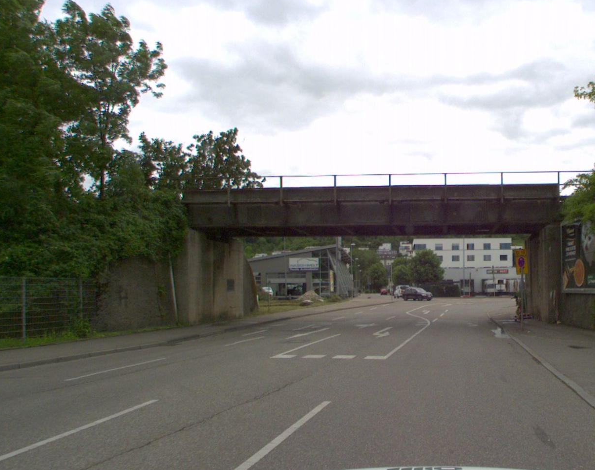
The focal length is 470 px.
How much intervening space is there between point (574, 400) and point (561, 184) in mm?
15503

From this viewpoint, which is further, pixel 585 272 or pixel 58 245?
pixel 58 245

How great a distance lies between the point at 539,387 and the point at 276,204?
17.1m

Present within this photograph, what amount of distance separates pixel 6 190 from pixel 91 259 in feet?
10.3

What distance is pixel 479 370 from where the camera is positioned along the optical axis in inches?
331

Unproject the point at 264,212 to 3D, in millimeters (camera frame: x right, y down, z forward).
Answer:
(-1261, -954, 23349)

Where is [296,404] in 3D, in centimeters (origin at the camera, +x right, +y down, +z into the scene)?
(2, 232, 659)

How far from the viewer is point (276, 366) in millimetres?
10224

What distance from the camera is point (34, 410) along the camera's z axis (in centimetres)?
734

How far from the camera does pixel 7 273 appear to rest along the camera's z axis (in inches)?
733

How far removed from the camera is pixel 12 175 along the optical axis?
19047mm

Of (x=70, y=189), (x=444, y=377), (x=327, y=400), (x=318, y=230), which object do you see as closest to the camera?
(x=327, y=400)

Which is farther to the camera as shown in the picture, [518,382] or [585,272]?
[585,272]

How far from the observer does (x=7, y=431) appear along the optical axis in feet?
20.7

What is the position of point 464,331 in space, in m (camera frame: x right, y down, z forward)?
(6.48, 3.64, 17.22)

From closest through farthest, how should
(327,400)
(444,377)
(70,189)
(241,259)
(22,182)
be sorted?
(327,400) < (444,377) < (22,182) < (70,189) < (241,259)

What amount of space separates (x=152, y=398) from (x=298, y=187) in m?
16.0

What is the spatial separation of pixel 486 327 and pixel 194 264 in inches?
539

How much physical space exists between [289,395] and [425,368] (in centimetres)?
324

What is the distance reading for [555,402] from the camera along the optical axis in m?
5.61

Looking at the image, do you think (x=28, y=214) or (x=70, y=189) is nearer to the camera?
(x=28, y=214)

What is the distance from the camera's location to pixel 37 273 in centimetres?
1877

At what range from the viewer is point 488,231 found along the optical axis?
23116 mm
